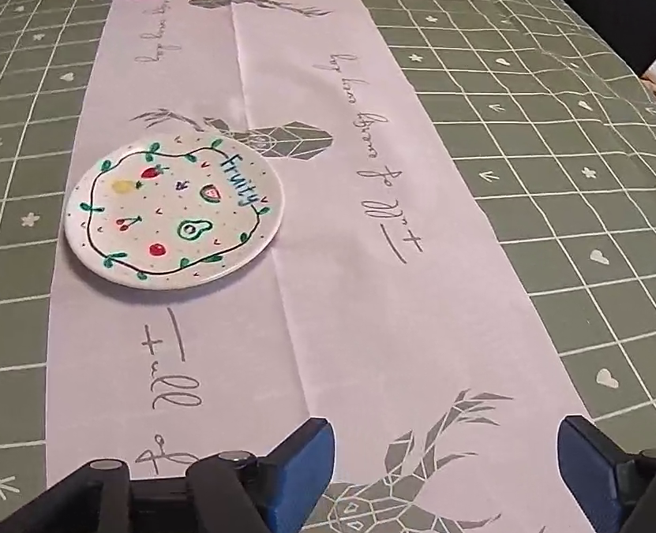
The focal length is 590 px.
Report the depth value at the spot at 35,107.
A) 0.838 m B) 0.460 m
B
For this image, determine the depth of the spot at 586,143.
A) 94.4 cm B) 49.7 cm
B
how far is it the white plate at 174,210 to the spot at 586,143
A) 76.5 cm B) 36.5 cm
B
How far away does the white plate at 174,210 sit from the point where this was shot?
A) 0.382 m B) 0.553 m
A
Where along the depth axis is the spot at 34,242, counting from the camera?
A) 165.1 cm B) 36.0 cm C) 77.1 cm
B
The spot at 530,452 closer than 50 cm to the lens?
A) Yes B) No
A
